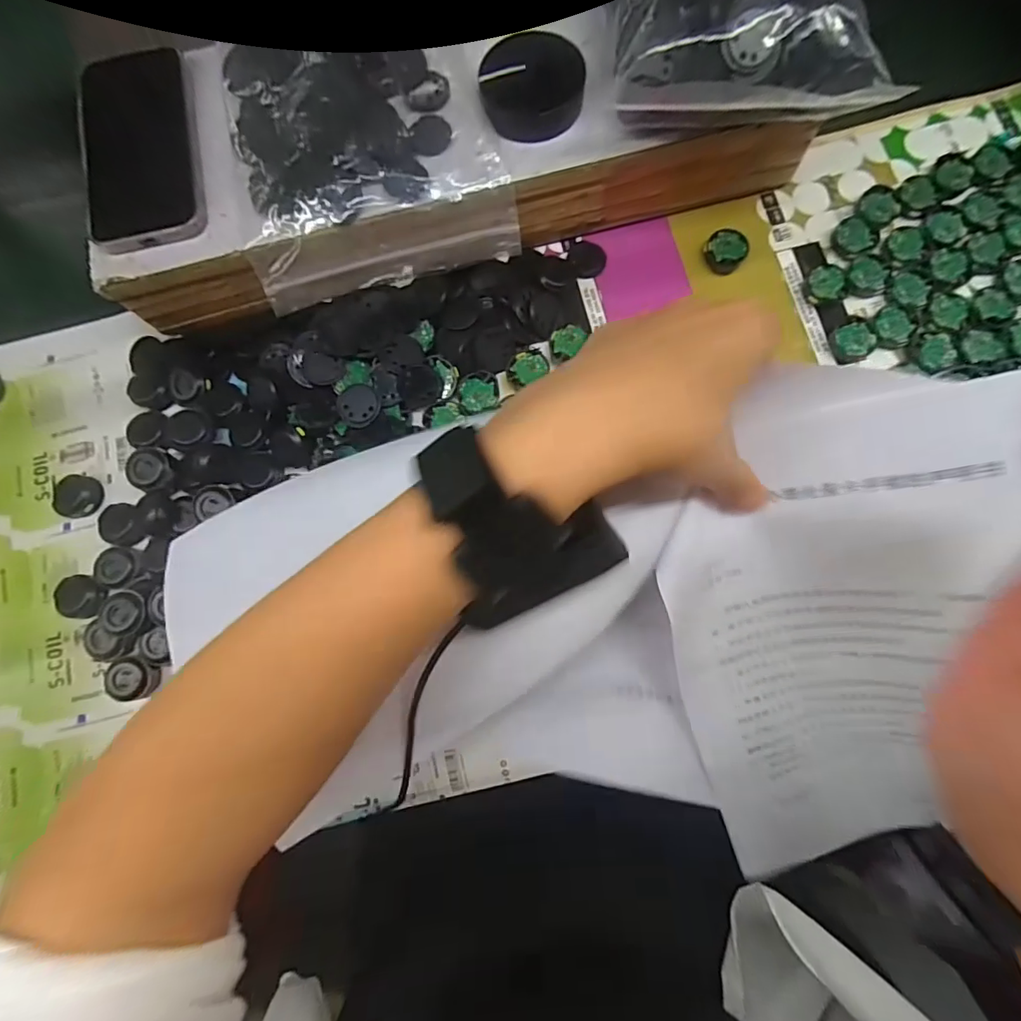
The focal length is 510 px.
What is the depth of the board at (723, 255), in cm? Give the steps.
Edge pixels: (702, 252), (749, 252)
Physical size across the line of sight: about 3.5 cm
Apparent size = 749 - 702 = 47 px
Distance from the camera = focal length * physical size / apparent size = 510 * 3.5 / 47 = 38.0 cm
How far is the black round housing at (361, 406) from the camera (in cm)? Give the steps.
Edge pixels: (358, 383), (358, 429)
Physical size across the line of sight: about 3.2 cm
Apparent size = 429 - 383 = 46 px
Distance from the camera = focal length * physical size / apparent size = 510 * 3.2 / 46 = 35.5 cm
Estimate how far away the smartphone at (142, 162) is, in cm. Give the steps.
Edge pixels: (128, 53), (149, 245)
Physical size across the line of sight: about 12.9 cm
Apparent size = sqrt((149 - 128)^2 + (245 - 53)^2) = 193 px
Distance from the camera = focal length * physical size / apparent size = 510 * 12.9 / 193 = 34.1 cm
